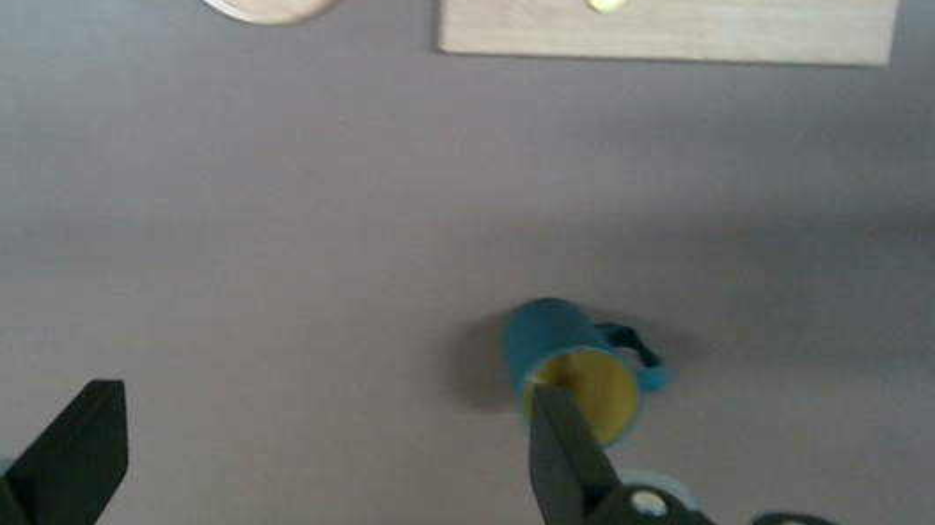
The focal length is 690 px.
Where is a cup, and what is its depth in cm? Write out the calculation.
Location: (550, 341)
Opposite edges: (502, 339), (641, 398)
Size in pixels = √((641 − 502)² + (398 − 339)²) = 151 px
True size ≈ 10.8 cm
Depth = focal length × true size ÷ size in pixels = 690 × 10.8 ÷ 151 = 49.4 cm
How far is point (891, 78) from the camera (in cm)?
52.1
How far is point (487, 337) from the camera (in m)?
0.561
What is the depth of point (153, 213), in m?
0.548
